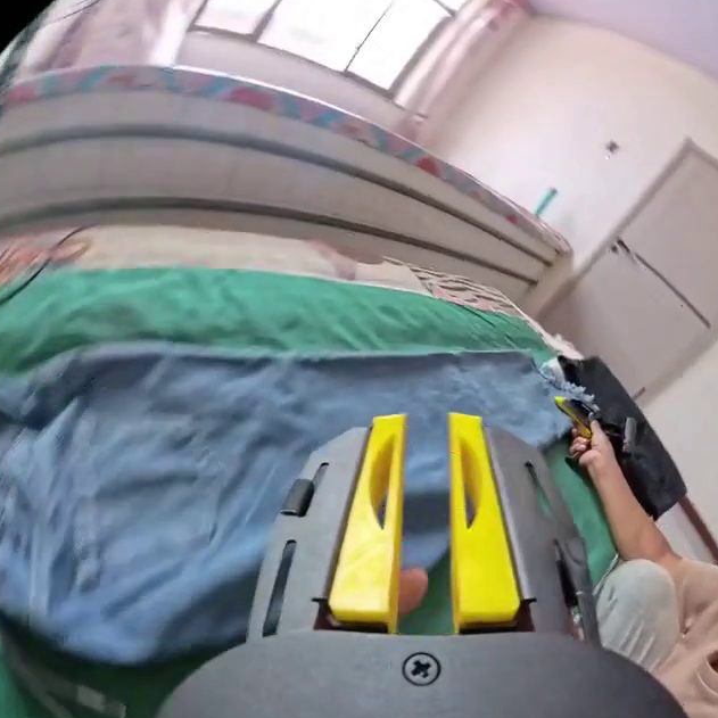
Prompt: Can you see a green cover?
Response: yep

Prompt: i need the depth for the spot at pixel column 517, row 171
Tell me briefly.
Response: 284 cm from the camera.

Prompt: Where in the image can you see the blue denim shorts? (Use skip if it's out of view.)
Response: column 166, row 505

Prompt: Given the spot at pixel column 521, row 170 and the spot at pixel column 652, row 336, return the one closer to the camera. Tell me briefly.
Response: Going with the spot at pixel column 652, row 336.

